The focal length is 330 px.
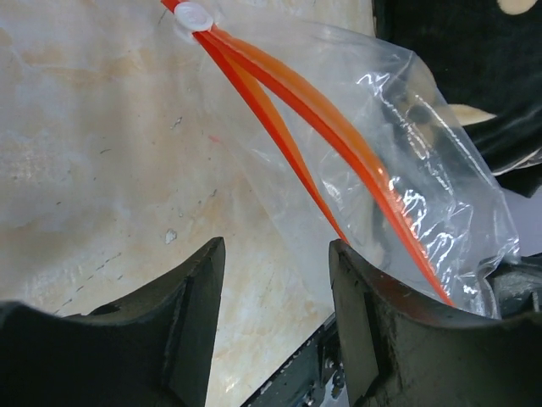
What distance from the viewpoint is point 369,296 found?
84 millimetres

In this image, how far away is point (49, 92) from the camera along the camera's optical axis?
129 millimetres

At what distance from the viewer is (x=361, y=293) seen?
9.0 cm

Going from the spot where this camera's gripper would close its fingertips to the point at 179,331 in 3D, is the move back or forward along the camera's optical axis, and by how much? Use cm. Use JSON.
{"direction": "back", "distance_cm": 6.7}

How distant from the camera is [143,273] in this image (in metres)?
0.178

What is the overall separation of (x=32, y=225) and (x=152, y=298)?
0.268ft

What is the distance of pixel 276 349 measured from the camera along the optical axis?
0.327m

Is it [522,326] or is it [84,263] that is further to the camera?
[84,263]

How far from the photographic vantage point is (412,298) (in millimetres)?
81

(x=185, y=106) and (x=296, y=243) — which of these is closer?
(x=185, y=106)

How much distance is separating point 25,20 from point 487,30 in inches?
18.92

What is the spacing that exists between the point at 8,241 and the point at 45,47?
75mm

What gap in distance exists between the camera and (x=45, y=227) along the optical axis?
0.438ft

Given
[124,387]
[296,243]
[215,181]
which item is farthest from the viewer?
[296,243]

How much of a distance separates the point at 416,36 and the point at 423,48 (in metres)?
0.019

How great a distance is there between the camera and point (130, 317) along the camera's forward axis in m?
0.064

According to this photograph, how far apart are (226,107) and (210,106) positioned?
0.016 metres

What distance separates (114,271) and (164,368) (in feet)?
0.349

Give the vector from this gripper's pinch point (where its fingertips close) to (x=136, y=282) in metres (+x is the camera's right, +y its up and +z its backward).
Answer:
(-0.075, -0.023, -0.026)

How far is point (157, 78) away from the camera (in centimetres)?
17.1

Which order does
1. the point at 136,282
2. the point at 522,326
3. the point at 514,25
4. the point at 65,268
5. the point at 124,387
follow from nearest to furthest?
the point at 522,326 < the point at 124,387 < the point at 65,268 < the point at 136,282 < the point at 514,25

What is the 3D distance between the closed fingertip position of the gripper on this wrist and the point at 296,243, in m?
0.189

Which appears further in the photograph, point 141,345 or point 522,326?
point 141,345

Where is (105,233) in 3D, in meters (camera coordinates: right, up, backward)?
(-0.081, -0.014, -0.156)

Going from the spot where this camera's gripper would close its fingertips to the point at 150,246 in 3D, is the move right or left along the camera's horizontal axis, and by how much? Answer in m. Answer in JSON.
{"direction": "left", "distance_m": 0.069}

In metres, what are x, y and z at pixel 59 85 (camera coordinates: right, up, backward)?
(-0.087, 0.048, -0.132)

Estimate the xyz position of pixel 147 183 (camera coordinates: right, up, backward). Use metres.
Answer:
(-0.067, 0.011, -0.174)
